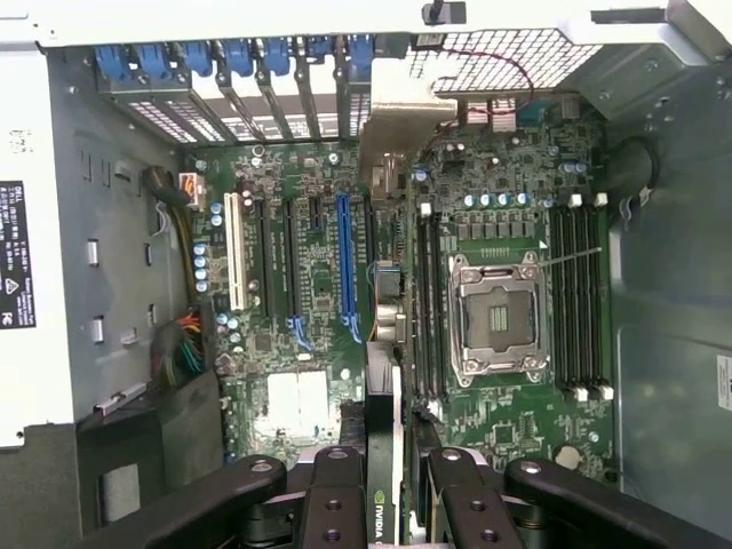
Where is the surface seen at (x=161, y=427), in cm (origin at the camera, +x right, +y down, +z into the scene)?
(-10.5, 7.6, 23.0)

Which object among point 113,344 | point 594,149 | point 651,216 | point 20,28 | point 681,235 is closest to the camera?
point 20,28

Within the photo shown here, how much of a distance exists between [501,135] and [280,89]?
0.18 meters

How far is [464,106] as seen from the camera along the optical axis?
0.32 meters

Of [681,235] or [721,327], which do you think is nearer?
[721,327]

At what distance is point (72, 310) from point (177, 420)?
0.09 m

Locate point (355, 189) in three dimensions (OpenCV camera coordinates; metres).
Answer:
(-0.008, -0.069, 0.344)

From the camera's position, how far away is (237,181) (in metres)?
0.34

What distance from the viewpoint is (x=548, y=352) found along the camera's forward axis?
35.2 centimetres

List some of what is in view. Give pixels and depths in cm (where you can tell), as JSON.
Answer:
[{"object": "gpu", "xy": [386, 344]}, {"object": "empty processor socket", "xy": [498, 321], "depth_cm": 34.8}, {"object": "bracket", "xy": [400, 114]}]

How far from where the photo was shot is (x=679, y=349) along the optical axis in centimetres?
28.0

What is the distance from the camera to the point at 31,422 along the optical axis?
0.644 feet

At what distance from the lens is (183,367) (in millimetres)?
297

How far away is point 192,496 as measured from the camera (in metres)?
0.09

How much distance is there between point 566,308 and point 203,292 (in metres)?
0.28

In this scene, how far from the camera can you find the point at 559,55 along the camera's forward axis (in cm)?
25.7

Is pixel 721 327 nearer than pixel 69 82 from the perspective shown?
No

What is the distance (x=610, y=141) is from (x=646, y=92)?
89 mm
